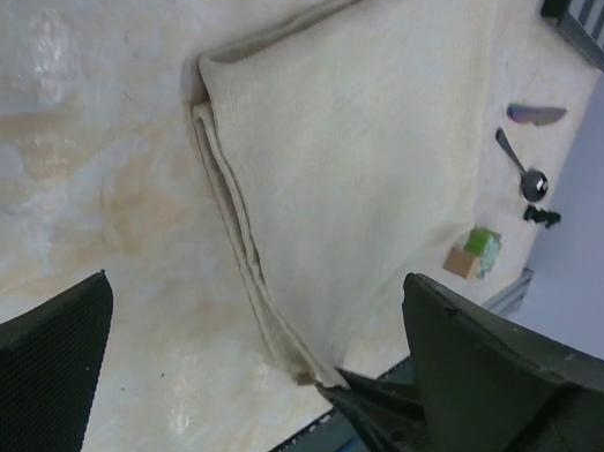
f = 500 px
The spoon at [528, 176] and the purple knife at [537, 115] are 8.3 cm apart.
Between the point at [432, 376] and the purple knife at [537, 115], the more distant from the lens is the purple knife at [537, 115].
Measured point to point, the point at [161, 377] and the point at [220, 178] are 10.7 cm apart.
